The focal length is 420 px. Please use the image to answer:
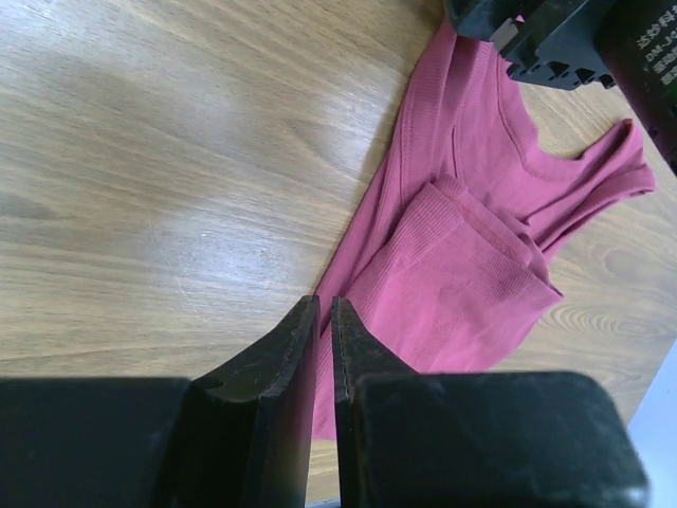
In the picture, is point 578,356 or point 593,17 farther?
point 578,356

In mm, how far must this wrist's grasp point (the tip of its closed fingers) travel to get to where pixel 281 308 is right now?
88

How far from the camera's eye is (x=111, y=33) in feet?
0.49

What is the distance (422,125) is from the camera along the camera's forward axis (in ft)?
0.75

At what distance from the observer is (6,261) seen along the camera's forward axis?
0.16 m

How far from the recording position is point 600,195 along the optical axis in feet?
1.11

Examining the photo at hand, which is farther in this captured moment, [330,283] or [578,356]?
[578,356]

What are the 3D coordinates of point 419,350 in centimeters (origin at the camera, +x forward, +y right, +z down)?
(29.7, 5.6, 6.5)

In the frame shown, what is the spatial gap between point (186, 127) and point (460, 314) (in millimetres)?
220

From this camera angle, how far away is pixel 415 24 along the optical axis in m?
0.21

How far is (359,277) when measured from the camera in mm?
241

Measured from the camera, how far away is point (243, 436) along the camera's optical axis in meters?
0.05

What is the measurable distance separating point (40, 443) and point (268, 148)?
17.8 cm

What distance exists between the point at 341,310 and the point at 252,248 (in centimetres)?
10.0

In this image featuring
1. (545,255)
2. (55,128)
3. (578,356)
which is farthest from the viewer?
(578,356)

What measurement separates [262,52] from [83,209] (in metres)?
0.10

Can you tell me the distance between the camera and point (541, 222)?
331 millimetres

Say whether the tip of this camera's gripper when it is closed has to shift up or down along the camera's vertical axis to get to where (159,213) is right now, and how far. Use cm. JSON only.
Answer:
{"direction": "up", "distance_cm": 3.7}

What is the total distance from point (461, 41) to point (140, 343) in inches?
8.82

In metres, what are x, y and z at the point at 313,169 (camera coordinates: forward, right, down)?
(0.212, -0.014, -0.046)

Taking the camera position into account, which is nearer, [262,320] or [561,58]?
[561,58]

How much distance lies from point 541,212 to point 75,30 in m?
0.32

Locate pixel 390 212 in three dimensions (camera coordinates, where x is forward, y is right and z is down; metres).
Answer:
(0.237, 0.028, -0.027)

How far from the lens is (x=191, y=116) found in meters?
0.17

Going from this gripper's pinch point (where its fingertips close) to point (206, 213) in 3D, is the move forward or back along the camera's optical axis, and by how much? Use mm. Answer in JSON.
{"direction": "forward", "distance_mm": 42}

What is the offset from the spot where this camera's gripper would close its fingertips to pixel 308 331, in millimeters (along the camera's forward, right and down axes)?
(-44, -3, 2)

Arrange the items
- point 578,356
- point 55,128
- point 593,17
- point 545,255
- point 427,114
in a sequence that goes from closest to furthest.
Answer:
point 593,17, point 55,128, point 427,114, point 545,255, point 578,356
